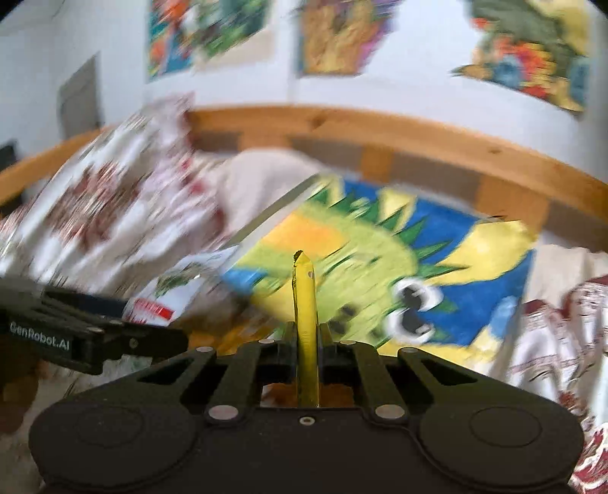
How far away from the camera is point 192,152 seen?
0.519 meters

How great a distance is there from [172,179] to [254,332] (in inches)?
13.07

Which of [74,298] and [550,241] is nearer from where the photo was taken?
[74,298]

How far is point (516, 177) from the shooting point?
0.306 metres

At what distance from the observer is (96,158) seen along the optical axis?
1.245ft

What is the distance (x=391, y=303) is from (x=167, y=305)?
0.221 m

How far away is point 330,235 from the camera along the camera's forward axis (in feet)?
1.289

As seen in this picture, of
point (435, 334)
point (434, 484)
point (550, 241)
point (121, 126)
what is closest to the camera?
point (434, 484)

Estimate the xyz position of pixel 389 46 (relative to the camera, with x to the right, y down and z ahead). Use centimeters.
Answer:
(13.6, -35.8, 35.6)

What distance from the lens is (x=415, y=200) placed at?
0.379 m

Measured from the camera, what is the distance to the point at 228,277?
0.363 metres

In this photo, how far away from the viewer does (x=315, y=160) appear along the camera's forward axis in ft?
1.564

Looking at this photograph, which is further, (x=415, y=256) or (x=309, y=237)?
(x=309, y=237)

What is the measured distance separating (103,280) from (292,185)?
331mm

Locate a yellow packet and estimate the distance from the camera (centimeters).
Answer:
[304, 304], 13.8 centimeters

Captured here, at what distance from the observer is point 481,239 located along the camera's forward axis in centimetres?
32.2

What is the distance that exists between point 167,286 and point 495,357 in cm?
28.8

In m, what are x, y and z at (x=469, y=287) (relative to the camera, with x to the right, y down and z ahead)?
(0.184, 0.028, 0.285)
